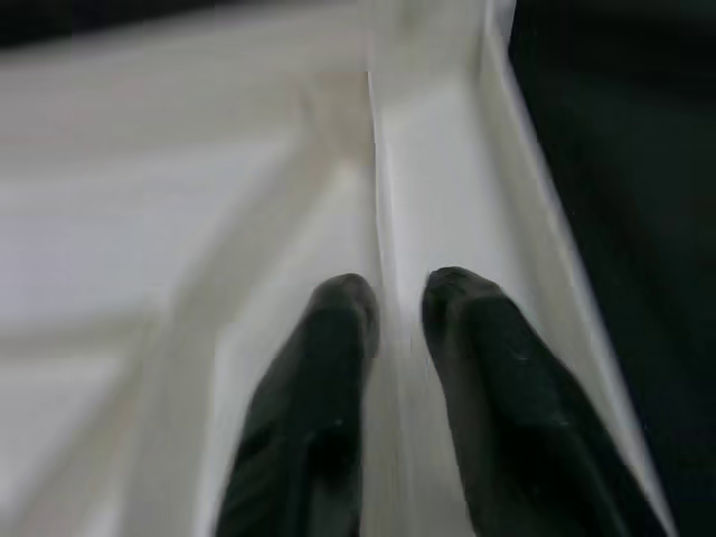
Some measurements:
What's the depth of point [327, 290] in this frame? Give it in cm. A rough figure will do. Number only.
Answer:
8
Which of these is closer to the viewer: point [446, 166] or point [435, 358]?
Answer:
point [435, 358]
Please report the distance between the lens and point [348, 188]. Give it in cm. A rough figure will do. Number only.
Answer:
15
From the viewpoint of this shot, is point [461, 124] under 6.8 cm away? (Y/N)
Answer:
N
What's the distance to point [332, 241] from the camera position? Give it in cm. A rough figure will do. Number only.
Answer:
14
camera to point [484, 182] distance pls
Give it in cm. A rough figure will do. Number only.
Answer:
14
Using depth, how far is point [435, 358] from point [484, 182]? Give it in cm. A rough figure will do. Number only.
Answer:
7
